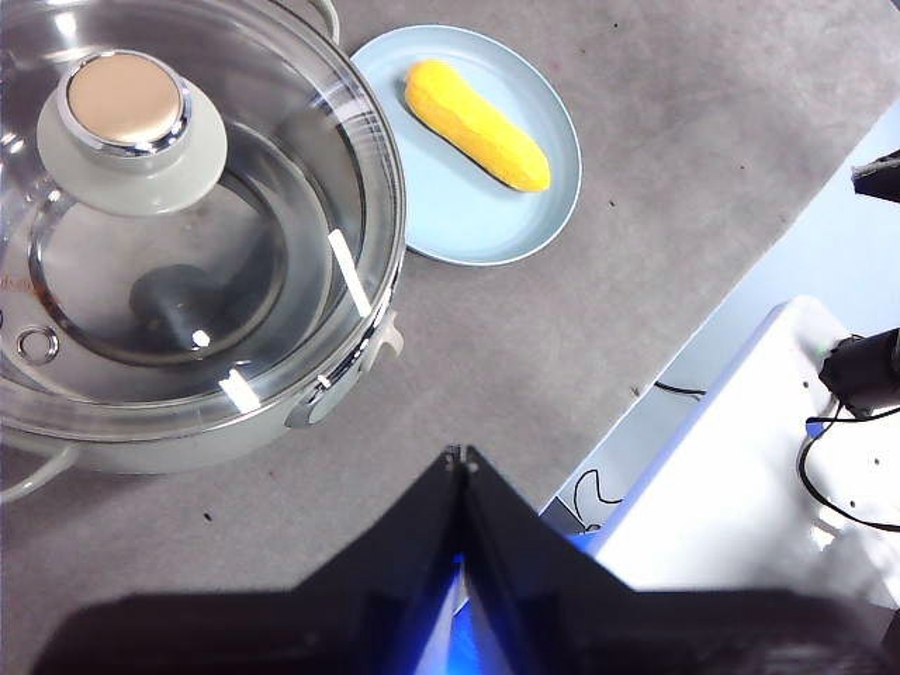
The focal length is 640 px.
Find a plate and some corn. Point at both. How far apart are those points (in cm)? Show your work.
Plate: at (450, 211), depth ~ 48.3 cm
Corn: at (476, 125), depth ~ 47.1 cm
Offset in the image plane ~ 6.3 cm
Depth offset = 48.3 - 47.1 = 1.2 cm
Total distance = sqrt(offset in the image plane**2 + depth offset**2) = sqrt(6.3**2 + 1.2**2) = 6.4 cm
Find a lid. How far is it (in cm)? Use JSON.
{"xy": [183, 227], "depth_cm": 36.1}
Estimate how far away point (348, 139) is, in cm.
34.7
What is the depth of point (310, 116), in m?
0.36
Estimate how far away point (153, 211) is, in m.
0.26
